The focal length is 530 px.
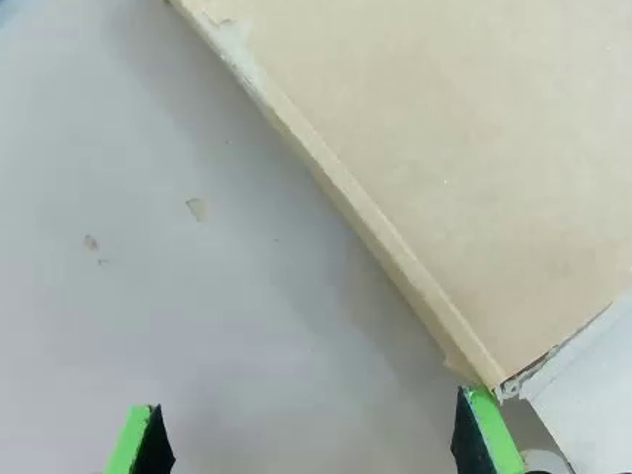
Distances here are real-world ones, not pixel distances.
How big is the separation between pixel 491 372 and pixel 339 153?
0.069 metres

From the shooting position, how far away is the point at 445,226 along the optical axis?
5.19 inches

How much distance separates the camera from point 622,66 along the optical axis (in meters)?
0.124

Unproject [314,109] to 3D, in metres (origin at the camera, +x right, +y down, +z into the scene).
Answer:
(0.000, -0.035, 0.143)

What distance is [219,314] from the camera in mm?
245

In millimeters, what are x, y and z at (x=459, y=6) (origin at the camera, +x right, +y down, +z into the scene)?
(41, -63, 135)

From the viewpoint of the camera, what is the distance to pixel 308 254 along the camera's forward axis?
0.245 m

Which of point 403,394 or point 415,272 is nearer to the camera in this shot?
point 415,272

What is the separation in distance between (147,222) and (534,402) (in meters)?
0.196

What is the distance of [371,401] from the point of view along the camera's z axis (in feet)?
0.763

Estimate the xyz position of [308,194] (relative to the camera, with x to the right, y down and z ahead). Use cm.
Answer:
(-0.3, -2.0, 25.0)

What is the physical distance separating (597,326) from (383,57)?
9.3cm

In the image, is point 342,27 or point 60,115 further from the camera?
point 60,115

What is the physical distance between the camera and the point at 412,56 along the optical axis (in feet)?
0.446

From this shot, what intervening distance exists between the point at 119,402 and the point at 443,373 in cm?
15.7

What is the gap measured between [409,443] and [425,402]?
2.0 cm

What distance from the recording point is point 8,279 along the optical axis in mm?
261

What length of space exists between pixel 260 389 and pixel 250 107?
137mm

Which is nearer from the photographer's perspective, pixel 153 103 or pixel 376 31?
pixel 376 31

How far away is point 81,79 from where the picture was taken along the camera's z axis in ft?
0.897

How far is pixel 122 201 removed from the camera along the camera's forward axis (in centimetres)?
25.9
